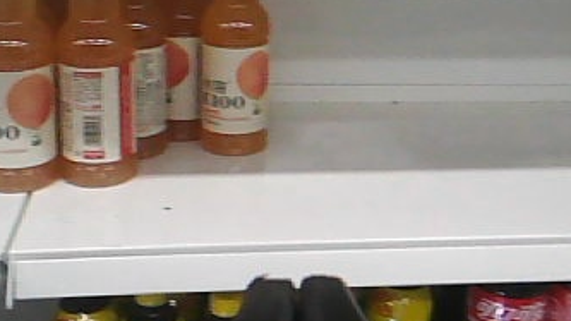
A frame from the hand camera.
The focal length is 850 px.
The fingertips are 24 centimetres off the shelf.
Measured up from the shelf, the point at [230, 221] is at 0 centimetres.
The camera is 31 centimetres above the shelf.
